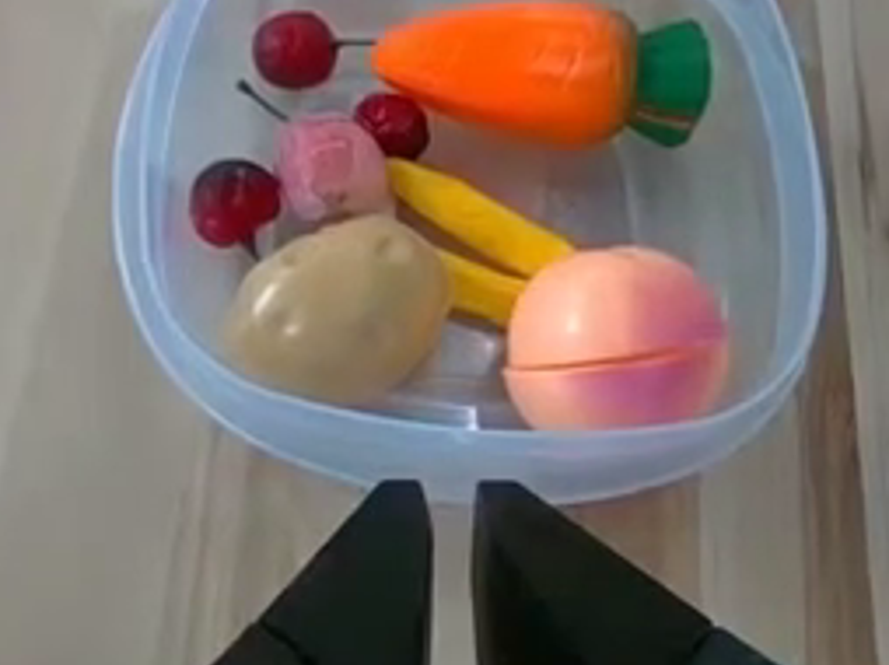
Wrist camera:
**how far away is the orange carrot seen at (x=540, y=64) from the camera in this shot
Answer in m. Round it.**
Approximately 0.30 m.

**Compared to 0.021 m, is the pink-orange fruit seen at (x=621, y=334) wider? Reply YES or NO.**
YES.

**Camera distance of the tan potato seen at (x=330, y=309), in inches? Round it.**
Approximately 11 in.

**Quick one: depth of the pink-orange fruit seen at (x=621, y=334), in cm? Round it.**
Approximately 27 cm.

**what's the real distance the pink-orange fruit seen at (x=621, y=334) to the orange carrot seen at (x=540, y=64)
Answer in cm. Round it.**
Approximately 8 cm.

